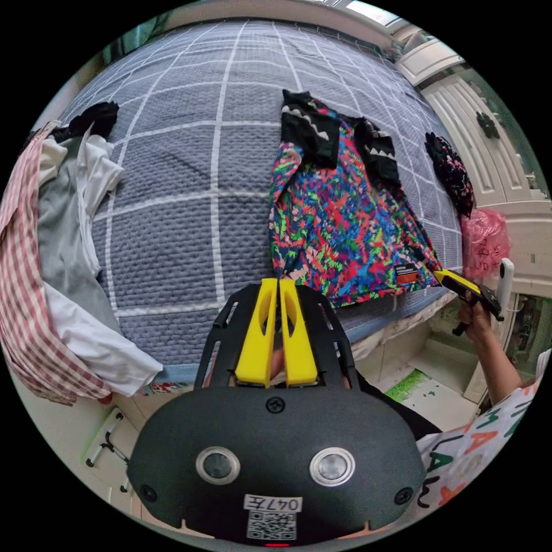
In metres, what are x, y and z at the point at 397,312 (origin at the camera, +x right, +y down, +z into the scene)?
(0.273, 0.075, 0.307)

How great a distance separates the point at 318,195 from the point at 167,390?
0.410m

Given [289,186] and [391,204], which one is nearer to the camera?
[289,186]

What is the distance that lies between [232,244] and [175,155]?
17.2 centimetres

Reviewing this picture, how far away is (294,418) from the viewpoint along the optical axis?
0.041m

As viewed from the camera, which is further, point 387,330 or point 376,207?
point 387,330

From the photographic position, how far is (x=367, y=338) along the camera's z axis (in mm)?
296

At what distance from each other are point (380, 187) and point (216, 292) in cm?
37.0

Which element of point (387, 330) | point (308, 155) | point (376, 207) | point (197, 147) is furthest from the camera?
point (387, 330)

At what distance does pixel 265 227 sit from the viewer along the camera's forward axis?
219 mm

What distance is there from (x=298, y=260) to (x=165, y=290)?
185 millimetres

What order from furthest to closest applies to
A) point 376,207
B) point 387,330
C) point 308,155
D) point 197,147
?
point 387,330 → point 376,207 → point 308,155 → point 197,147

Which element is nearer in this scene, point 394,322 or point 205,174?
point 205,174

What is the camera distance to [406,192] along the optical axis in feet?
0.973

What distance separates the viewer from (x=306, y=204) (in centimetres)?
22.4

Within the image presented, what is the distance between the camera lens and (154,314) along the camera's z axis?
0.180m

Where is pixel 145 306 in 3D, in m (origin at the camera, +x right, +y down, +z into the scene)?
(-0.182, 0.036, 0.176)

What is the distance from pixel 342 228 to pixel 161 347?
0.332 m

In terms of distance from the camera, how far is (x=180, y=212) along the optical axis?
181 millimetres

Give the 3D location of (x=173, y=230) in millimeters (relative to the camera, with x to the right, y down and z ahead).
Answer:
(-137, -64, 179)

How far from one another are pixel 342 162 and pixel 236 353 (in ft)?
1.086

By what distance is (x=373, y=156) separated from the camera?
0.244m

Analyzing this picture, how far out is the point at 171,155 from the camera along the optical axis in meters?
0.166
